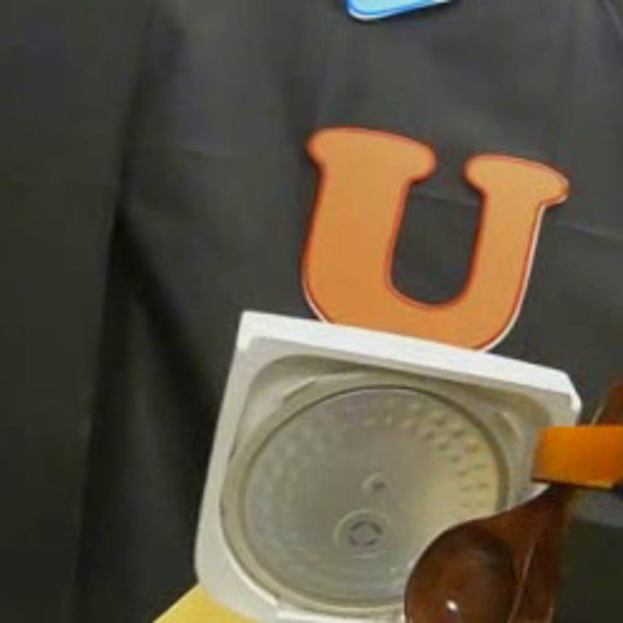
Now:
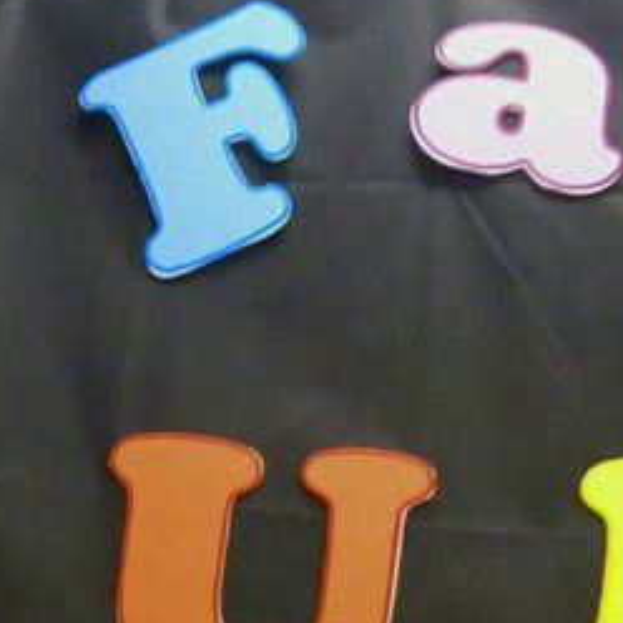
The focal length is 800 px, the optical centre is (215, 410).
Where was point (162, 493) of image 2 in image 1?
[350, 173]
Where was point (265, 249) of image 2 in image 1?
[444, 9]
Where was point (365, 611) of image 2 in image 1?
[505, 282]
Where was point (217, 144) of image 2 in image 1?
out of view
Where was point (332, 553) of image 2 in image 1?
[484, 233]
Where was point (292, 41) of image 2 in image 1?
out of view
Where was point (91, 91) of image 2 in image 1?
out of view
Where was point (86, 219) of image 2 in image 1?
out of view
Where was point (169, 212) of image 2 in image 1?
out of view
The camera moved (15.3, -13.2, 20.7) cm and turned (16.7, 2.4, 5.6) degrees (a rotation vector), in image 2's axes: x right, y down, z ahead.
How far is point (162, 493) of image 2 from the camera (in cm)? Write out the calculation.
Match in image 1: (350, 173)
Lens distortion: too large to triangulate
Depth by eye ≈ 74.5 cm
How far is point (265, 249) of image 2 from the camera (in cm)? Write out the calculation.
Match in image 1: (444, 9)
Lens distortion: too large to triangulate
Depth by eye ≈ 77.3 cm
